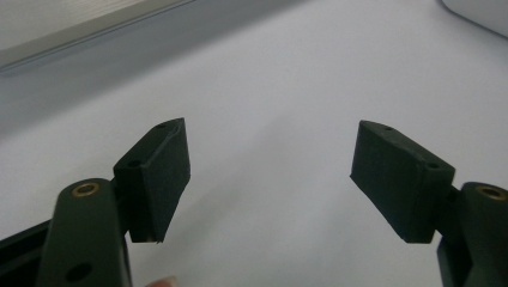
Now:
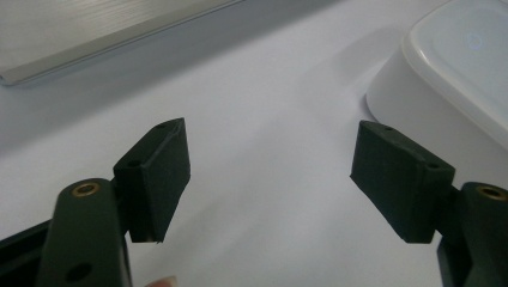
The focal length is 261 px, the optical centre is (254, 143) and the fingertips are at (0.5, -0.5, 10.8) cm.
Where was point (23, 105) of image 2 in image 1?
[5, 93]
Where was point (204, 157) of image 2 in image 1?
[204, 155]
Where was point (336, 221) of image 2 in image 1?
[339, 219]
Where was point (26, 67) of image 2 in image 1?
[7, 53]
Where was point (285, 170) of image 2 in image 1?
[288, 167]
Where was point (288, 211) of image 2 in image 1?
[289, 208]
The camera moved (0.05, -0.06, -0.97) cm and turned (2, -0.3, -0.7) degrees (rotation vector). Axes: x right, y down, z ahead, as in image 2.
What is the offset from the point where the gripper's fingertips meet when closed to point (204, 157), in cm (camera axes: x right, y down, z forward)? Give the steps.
Match in image 1: (204, 155)
Lens distortion: small
Corrected for the turn = (204, 155) rotated by (-2, 0.3, 0.7) degrees = (205, 164)
Disparity in y = 164 − 157 = 7 px, too small to triangulate
Estimated depth ≈ 16.5 cm
Right of the camera = (x − centre x) × depth ÷ focal length = (204 − 254) × 16.5 ÷ 261 = -3.2 cm
Down from the camera = (y − centre y) × depth ÷ focal length = (157 − 143) × 16.5 ÷ 261 = 0.9 cm
Offset = (right, down, depth) − fingertips = (-3.2, 0.9, 16.5) − (0.5, -0.5, 10.8) = (-3.7, 1.4, 5.7) cm
Between the fingers? no
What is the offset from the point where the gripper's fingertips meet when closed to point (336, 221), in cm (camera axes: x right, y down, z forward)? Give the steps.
Match in image 1: (339, 219)
Lens distortion: small
Corrected for the turn = (339, 219) rotated by (-2, 0.3, 0.7) degrees = (340, 230)
Disparity in y = 230 − 221 = 9 px, too small to triangulate
Estimated depth ≈ 16.0 cm
Right of the camera = (x − centre x) × depth ÷ focal length = (336 − 254) × 16.0 ÷ 261 = 5.0 cm
Down from the camera = (y − centre y) × depth ÷ focal length = (221 − 143) × 16.0 ÷ 261 = 4.8 cm
Offset = (right, down, depth) − fingertips = (5.0, 4.8, 16.0) − (0.5, -0.5, 10.8) = (4.5, 5.3, 5.2) cm
Between the fingers? no
